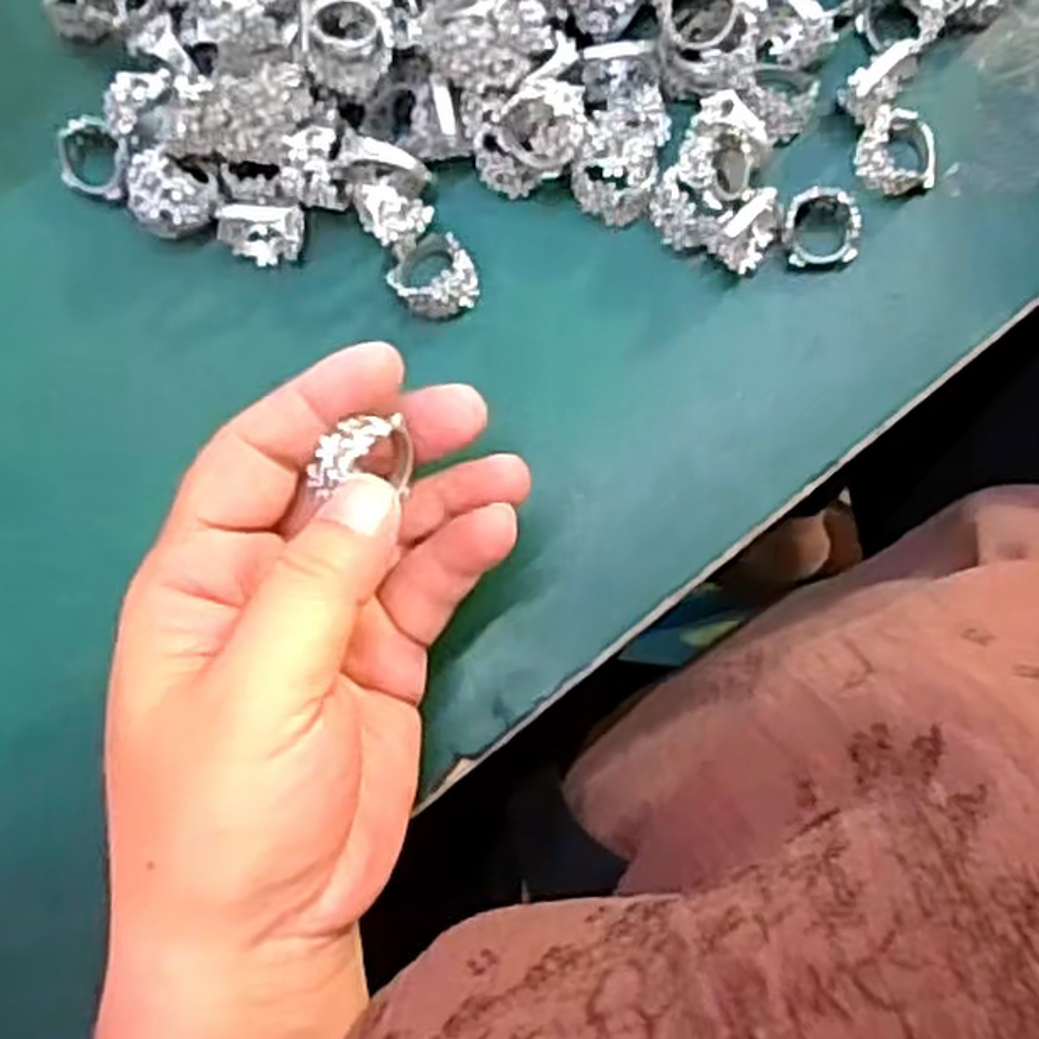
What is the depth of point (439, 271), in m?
0.304
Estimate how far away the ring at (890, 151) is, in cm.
31.8
